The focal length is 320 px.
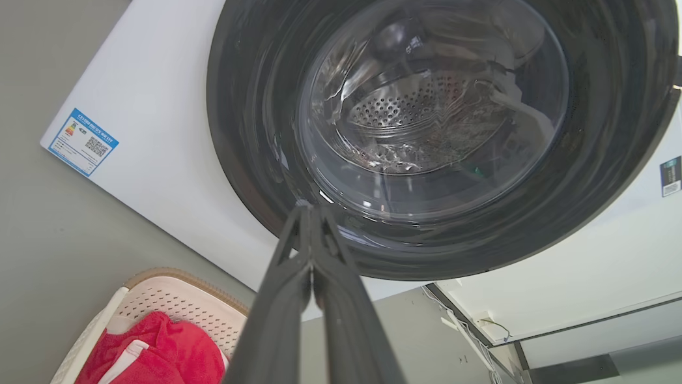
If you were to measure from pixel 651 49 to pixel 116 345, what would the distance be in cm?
62.6

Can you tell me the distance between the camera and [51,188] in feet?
1.35

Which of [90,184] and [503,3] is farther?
[90,184]

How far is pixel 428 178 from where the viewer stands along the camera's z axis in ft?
1.45

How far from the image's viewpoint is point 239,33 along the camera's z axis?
27.4 cm

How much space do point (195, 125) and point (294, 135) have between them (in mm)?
121

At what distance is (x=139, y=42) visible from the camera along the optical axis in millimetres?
304

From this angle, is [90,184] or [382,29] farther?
[90,184]

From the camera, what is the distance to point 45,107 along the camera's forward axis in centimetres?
43.5

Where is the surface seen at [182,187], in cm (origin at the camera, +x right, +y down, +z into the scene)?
(-22.2, -0.6, 42.2)

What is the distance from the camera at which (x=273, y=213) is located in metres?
0.41

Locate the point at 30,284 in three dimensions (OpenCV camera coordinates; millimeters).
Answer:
(-387, 118, 359)

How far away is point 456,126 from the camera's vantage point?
1.298 ft

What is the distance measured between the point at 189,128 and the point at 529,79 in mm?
379

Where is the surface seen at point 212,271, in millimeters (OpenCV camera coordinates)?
(-231, 142, 557)

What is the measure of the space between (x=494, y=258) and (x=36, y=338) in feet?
1.90

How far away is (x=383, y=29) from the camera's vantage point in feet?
0.98

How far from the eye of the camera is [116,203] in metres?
0.47

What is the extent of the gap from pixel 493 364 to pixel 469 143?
5.204ft

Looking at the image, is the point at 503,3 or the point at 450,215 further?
the point at 450,215

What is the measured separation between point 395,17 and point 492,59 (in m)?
0.11
